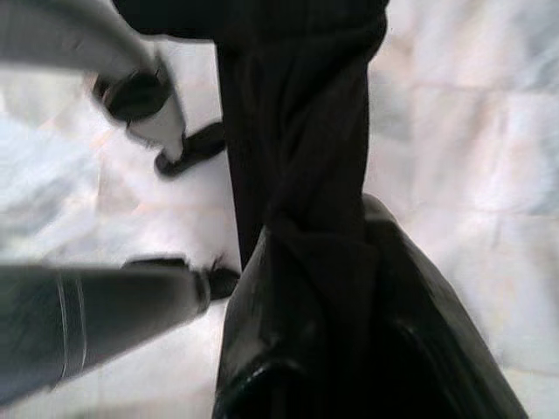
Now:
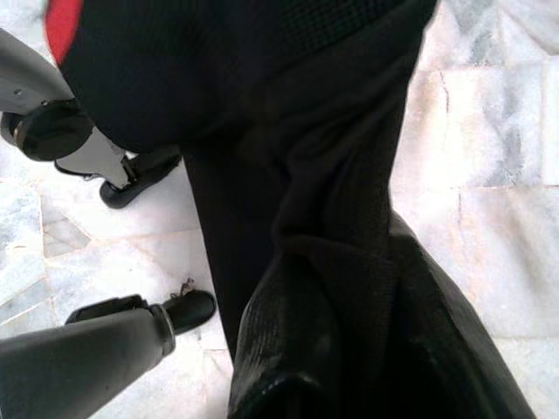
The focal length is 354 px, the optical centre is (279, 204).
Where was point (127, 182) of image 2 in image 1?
[182, 156]
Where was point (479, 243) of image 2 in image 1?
[512, 269]
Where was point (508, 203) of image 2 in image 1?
[550, 235]
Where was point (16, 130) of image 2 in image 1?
[106, 92]
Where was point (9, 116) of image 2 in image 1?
[102, 79]
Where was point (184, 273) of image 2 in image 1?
[219, 248]
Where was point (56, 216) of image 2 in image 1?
[113, 177]
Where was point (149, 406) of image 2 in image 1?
[169, 363]
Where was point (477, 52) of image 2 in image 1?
[544, 77]
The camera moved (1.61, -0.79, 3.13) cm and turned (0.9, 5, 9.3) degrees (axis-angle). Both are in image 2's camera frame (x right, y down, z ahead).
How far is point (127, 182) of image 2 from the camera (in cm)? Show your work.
Same point in image 1: (182, 156)
Lens distortion: small
Without the rotation = (182, 156) rotated by (-0.9, -5, -9.3) degrees = (142, 180)
Disparity in x = 142 - 127 = 15 px
Pixels from centre = 142 - 279 = -137 px
Depth = (focal length · move right - pixels from centre · move ahead) / disparity = (354 · 1.61 - (-137) · 3.13) / 15 = (569.94 - (-428.81)) / 15 = 998.75 / 15 = 66.6 cm
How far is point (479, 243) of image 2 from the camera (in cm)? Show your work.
Same point in image 1: (512, 269)
Lens distortion: small
Without the rotation = (512, 269) rotated by (-0.9, -5, -9.3) degrees = (478, 237)
Disparity in y = 237 - 243 = -6 px, too small to triangulate
Estimated depth ≈ 75.4 cm
